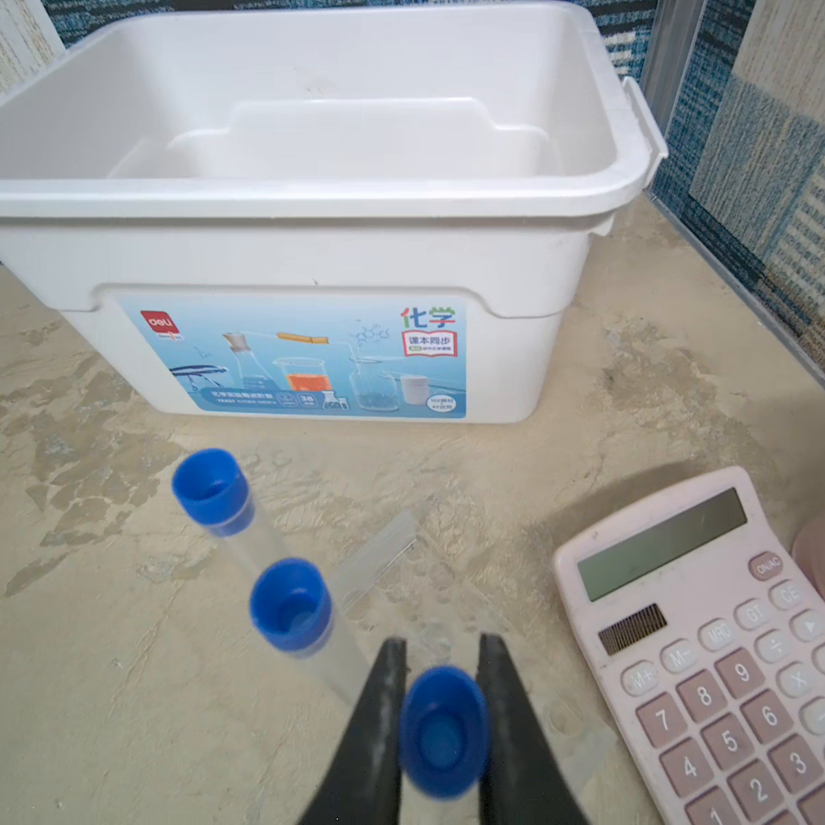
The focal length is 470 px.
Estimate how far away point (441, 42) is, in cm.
32.3
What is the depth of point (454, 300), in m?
0.23
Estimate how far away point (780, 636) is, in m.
0.22
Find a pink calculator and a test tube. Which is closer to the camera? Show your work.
Pink calculator: at (740, 644), depth ≈ 21.6 cm
Test tube: at (444, 730), depth ≈ 7.6 cm
Compare the depths: 7.6 < 21.6
Answer: test tube
